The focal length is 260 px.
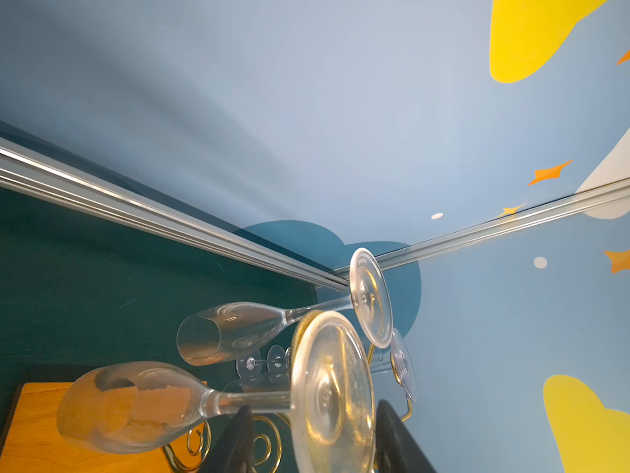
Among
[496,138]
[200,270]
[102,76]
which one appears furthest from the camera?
[200,270]

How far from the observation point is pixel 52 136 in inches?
10.91

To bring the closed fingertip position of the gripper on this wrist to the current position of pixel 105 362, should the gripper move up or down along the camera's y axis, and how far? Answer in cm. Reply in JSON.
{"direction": "down", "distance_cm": 8.6}

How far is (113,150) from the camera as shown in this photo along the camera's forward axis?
0.993 ft

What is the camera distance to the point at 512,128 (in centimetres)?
34.6

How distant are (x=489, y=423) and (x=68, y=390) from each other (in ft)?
2.55

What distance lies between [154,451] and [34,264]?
244 mm

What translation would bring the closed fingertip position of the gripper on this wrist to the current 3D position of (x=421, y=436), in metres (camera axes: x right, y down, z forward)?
(0.272, 0.421, 0.549)

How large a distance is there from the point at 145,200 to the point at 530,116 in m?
0.50

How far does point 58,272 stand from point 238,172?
0.765 feet

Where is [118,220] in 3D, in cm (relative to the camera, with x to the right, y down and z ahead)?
(-25.2, -1.7, 34.2)

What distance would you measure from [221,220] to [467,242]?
1.905 ft

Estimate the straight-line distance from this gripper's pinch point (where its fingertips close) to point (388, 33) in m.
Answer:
0.26

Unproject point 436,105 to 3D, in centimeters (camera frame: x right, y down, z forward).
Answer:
(13.2, -13.2, 30.0)

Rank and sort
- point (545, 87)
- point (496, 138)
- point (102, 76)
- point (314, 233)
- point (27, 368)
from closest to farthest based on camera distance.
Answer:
point (102, 76), point (27, 368), point (545, 87), point (496, 138), point (314, 233)

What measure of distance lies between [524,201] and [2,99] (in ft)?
2.51

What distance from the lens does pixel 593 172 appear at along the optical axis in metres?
0.47

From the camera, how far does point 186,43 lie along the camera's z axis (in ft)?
0.71

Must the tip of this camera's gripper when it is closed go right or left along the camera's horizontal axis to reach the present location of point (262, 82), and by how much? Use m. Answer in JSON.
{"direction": "left", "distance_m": 0.048}

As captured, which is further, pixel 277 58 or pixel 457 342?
pixel 457 342

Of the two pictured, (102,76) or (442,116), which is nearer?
(102,76)

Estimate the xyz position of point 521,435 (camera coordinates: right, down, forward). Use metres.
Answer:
(0.454, 0.407, 0.548)

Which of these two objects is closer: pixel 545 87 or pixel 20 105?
pixel 20 105

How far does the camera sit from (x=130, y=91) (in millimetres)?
246

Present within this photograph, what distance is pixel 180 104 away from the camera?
26.3 centimetres

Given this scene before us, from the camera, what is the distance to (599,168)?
462 millimetres

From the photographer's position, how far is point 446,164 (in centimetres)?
40.3
